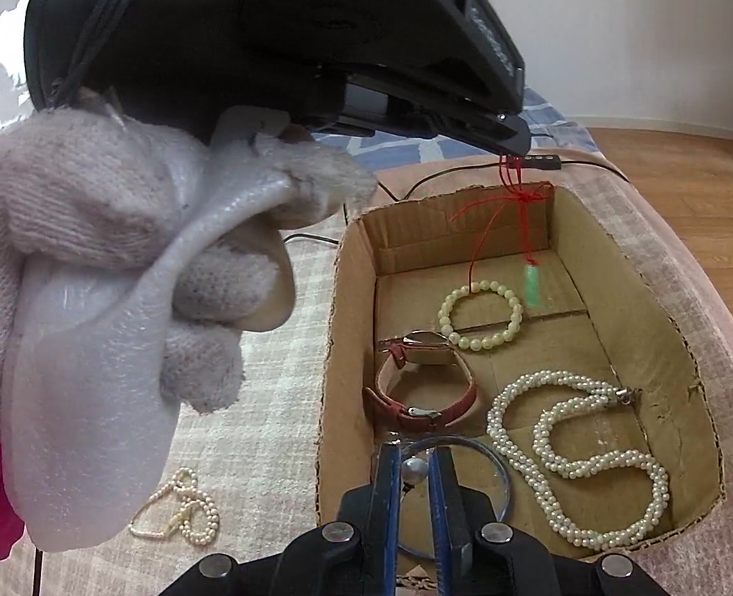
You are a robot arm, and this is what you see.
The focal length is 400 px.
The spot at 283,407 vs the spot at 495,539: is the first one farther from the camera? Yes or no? yes
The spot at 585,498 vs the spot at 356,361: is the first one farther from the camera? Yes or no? no
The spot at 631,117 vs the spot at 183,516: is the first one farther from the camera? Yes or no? yes
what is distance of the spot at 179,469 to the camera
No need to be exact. 24 centimetres
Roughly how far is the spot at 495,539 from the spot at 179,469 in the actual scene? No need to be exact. 25 centimetres
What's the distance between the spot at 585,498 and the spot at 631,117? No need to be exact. 176 centimetres
